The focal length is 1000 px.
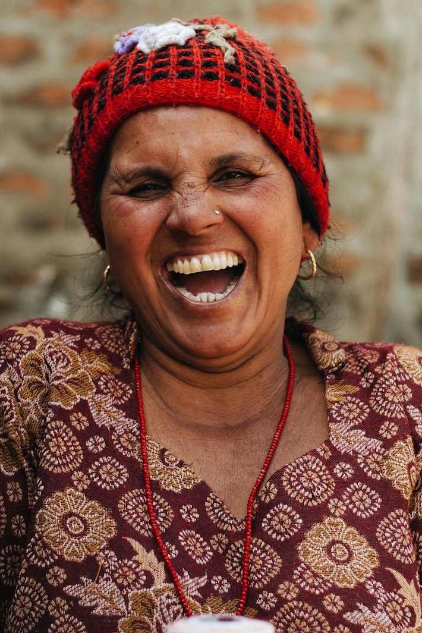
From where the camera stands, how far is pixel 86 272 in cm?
366

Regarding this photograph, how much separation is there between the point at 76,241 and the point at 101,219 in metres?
1.62

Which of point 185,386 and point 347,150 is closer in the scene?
point 185,386

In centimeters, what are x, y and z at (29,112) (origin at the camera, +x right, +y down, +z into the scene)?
(-67, -75, 362)

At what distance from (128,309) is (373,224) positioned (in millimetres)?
1544

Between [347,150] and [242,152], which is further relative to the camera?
[347,150]

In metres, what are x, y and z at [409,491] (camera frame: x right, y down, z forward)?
(0.36, 0.32, 1.86)

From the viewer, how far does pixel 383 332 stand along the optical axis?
13.2ft

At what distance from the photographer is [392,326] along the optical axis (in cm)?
408

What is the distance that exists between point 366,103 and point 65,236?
1194mm

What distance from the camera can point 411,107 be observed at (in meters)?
3.90

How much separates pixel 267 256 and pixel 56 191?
190cm

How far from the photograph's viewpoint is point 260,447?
1.94m

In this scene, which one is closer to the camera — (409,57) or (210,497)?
(210,497)

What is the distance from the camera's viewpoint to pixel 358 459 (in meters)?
1.87

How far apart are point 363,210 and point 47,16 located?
134 cm

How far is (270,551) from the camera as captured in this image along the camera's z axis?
5.80 feet

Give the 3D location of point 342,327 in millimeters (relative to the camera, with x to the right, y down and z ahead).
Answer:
(464, 39, 3556)

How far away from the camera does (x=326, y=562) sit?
5.76 feet

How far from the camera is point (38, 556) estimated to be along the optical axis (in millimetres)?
1736

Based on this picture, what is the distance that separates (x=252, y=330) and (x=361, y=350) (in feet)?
0.95
